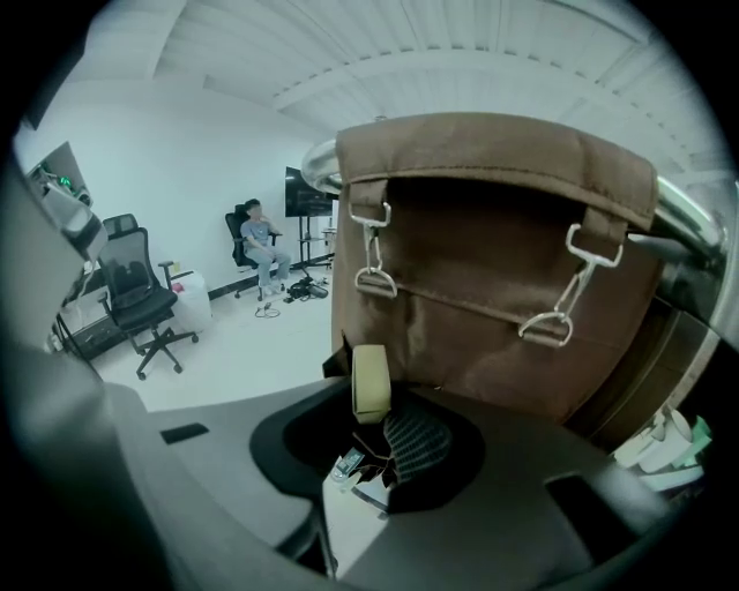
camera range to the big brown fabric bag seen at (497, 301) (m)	0.09
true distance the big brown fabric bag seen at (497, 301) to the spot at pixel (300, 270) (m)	3.48
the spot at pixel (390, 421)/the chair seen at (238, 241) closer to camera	spot at pixel (390, 421)
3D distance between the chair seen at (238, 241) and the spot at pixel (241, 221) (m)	0.32
